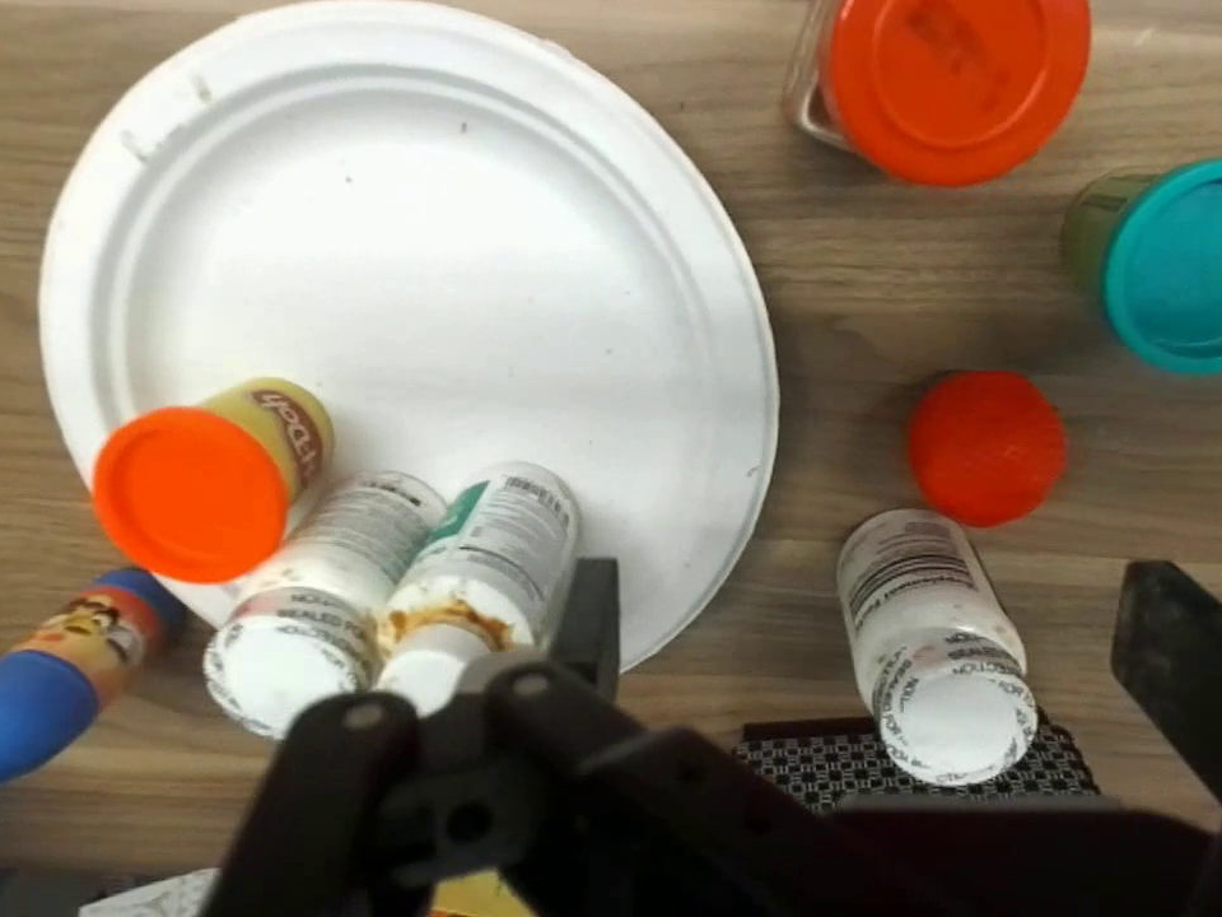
Prompt: In this gripper camera view, is the round orange plushie narrow enough to fit between fingers that open to 6.5 centimeters? Answer in JSON.
Response: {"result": true}

Prompt: Which is it in the photo: is the white plate at (449,280) to the left or to the right of the round orange plushie? Answer in JSON.
Response: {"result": "left"}

Prompt: For the white bottle, the stationary target, which direction must the white plate at (449,280) be moved horizontally in the image? Answer in JSON.
Response: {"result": "right"}

Prompt: Toward the white bottle in the image: is the round orange plushie moved up or down? Answer in JSON.
Response: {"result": "down"}

